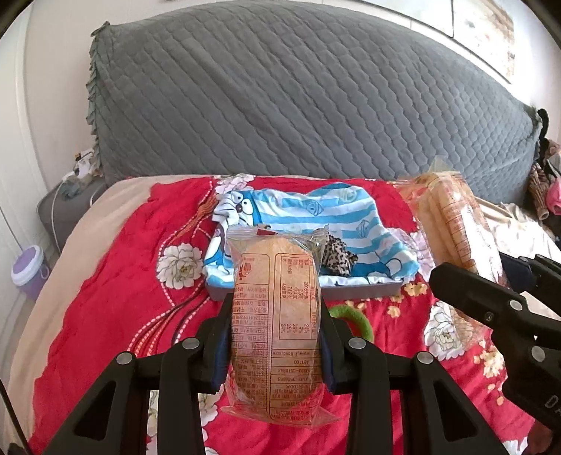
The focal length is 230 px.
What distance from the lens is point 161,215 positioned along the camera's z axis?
0.455 metres

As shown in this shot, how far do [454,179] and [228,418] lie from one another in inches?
11.84

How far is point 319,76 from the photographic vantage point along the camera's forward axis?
0.547m

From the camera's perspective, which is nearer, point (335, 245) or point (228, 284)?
point (228, 284)

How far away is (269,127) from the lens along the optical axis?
2.022 feet

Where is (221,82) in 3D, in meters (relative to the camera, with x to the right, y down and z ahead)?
(-0.162, -0.412, 0.539)

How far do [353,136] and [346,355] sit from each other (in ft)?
2.243

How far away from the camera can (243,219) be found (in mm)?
449

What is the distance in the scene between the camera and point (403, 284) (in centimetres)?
33.9

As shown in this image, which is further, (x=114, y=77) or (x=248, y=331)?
(x=114, y=77)

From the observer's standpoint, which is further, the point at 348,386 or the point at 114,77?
the point at 114,77

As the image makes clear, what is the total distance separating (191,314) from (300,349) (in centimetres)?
27.1

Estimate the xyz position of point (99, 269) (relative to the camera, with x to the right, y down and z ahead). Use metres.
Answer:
(-0.335, 0.073, 0.323)

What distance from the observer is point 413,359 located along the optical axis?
0.210 feet

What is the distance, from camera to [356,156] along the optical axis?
2.195 feet

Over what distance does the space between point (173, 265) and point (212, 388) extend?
0.341 meters

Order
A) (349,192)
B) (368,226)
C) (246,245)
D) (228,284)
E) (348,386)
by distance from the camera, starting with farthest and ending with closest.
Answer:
(349,192)
(368,226)
(228,284)
(246,245)
(348,386)

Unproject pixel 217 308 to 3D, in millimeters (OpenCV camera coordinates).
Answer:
(-93, 120, 315)

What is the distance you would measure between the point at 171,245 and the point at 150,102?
481 millimetres

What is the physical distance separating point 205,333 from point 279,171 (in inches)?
25.10

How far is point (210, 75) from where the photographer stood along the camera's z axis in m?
0.524

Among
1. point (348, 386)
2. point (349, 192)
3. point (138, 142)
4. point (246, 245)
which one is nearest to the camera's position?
point (348, 386)

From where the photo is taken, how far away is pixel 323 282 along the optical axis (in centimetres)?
31.1
